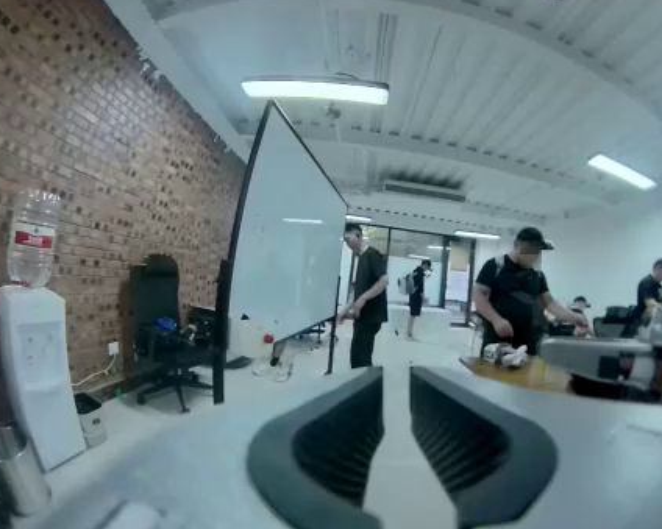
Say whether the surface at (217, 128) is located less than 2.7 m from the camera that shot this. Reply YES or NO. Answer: YES
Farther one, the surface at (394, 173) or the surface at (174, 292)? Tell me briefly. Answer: Probably the surface at (394, 173).
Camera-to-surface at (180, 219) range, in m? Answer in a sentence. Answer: I'd estimate 1.83 m.
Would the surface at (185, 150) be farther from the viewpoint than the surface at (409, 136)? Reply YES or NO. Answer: NO
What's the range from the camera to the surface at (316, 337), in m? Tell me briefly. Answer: Looks like 3.21 m.
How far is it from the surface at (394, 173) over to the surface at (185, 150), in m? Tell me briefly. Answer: Estimated: 2.40 m.
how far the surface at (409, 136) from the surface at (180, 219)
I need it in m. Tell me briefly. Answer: Roughly 2.25 m in a straight line.
